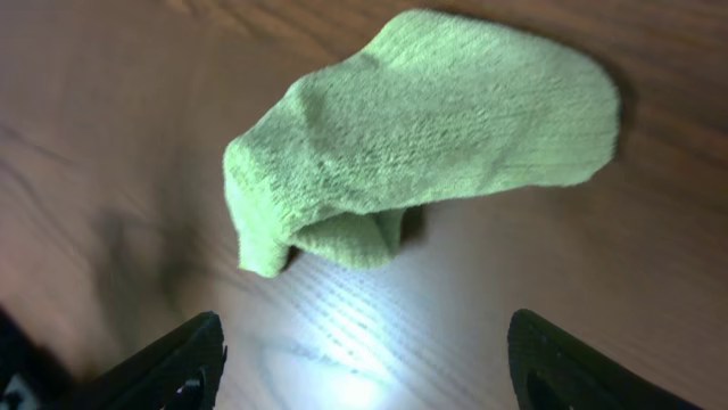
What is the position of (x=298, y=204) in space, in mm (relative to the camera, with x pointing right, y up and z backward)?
(-30, -1, -177)

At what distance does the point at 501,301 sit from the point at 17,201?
51.5 centimetres

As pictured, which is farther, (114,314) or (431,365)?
(114,314)

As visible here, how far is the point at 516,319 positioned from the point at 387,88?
0.138 metres

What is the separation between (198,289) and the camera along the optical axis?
0.307 metres

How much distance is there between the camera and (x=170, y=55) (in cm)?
32.4

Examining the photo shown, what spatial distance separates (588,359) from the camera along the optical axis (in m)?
0.066

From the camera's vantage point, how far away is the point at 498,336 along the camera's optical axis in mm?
217

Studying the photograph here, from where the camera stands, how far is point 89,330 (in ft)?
1.193

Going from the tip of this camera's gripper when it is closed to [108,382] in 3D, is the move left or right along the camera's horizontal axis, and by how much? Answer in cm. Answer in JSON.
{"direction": "left", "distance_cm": 4.3}

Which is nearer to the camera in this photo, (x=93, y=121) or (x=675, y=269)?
(x=675, y=269)

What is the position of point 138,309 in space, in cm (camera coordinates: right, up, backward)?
(-20.4, -9.7, -33.6)

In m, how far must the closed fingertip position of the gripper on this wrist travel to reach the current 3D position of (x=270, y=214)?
0.104

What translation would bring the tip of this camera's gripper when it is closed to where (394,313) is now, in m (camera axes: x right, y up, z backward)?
(0.022, -0.037, -0.147)

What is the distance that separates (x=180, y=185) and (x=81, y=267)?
0.521ft

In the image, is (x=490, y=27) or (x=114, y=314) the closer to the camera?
(x=490, y=27)

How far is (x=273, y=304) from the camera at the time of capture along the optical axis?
10.95 inches

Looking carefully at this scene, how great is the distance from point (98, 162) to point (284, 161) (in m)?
0.288

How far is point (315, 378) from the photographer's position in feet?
0.865

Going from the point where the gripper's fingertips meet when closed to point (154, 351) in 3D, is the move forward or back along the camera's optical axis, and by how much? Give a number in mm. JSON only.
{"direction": "back", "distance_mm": 22}

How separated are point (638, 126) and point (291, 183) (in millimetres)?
182

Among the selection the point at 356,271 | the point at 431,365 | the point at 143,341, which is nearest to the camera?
the point at 431,365

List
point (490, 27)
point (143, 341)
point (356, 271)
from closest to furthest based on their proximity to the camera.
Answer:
point (490, 27) → point (356, 271) → point (143, 341)

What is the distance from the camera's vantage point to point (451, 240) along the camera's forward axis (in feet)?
0.748

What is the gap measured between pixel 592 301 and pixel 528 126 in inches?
4.01

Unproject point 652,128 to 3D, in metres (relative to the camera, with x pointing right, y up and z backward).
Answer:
(0.151, 0.039, -0.189)

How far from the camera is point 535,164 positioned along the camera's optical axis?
0.627ft
